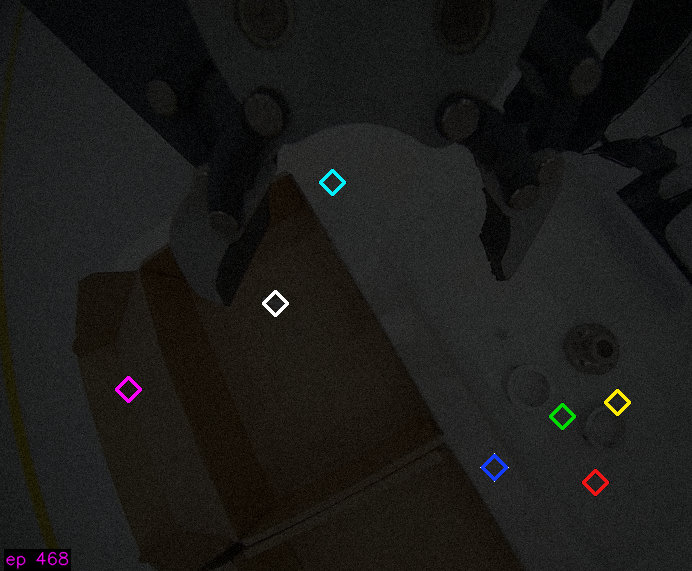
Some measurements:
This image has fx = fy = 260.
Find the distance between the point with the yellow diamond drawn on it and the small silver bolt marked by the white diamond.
15.8 inches
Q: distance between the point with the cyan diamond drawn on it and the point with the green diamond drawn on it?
15.4 inches
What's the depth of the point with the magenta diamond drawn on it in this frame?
14.9 inches
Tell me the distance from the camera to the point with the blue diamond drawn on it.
10.5 inches
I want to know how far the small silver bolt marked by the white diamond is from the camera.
12.9 inches
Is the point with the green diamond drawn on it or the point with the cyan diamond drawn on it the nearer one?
the point with the green diamond drawn on it
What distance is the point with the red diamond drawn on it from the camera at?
9.9 inches
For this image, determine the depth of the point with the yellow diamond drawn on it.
10.5 inches
